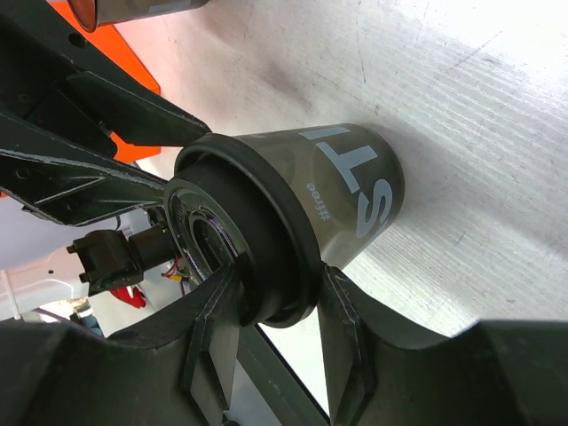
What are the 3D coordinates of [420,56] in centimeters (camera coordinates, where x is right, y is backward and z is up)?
(6.3, -15.9, 7.1)

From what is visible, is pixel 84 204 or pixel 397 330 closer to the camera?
pixel 397 330

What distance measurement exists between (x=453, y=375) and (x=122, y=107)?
193 millimetres

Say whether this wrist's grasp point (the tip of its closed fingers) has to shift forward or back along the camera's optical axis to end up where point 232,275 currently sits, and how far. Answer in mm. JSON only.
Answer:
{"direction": "back", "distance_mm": 28}

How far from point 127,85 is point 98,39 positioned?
1.108 feet

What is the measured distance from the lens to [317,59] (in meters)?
0.21

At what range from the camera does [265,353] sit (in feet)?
1.45

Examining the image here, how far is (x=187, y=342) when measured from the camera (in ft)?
0.23

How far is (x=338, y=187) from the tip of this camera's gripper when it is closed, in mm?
40

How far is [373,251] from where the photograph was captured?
22.7 cm

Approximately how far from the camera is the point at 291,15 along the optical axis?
0.21m

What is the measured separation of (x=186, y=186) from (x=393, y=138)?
112 mm

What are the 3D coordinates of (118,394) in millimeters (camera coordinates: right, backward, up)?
(-20, -43, -23)

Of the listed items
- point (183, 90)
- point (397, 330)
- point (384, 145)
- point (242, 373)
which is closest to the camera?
point (397, 330)

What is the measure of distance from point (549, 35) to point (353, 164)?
83 mm

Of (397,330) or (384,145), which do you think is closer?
(397,330)

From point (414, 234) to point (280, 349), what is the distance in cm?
26.3

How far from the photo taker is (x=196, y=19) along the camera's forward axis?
296 mm

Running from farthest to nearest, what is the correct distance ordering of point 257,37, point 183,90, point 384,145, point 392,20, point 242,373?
point 242,373
point 183,90
point 257,37
point 384,145
point 392,20

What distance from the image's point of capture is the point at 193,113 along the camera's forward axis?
1.193 feet

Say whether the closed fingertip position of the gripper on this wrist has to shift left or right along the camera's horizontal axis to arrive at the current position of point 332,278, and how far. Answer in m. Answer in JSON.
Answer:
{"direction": "right", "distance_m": 0.020}

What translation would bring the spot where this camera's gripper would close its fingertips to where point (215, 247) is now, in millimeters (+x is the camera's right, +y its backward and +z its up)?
(-26, -3, 3)

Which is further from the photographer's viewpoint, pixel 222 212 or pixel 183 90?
pixel 183 90

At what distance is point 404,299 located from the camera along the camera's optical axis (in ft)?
0.72

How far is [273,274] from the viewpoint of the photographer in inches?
4.95

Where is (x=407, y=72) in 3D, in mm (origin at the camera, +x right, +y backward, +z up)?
(60, -166, 67)
